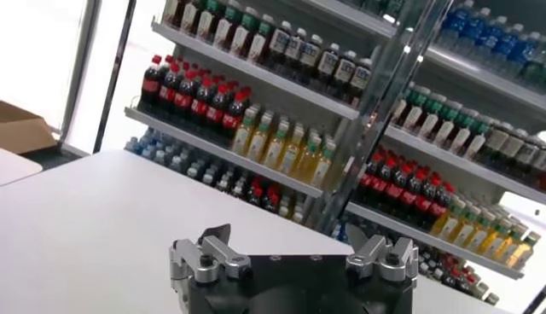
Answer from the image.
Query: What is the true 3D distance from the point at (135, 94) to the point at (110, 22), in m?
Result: Roughly 0.460m in a straight line.
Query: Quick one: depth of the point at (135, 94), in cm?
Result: Close to 166.6cm.
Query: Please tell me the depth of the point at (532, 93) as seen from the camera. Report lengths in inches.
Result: 43.0in from the camera.
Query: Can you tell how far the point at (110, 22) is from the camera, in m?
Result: It's 1.670m away.
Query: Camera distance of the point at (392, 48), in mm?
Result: Roughly 1033mm.
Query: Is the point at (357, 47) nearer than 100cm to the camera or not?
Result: No.
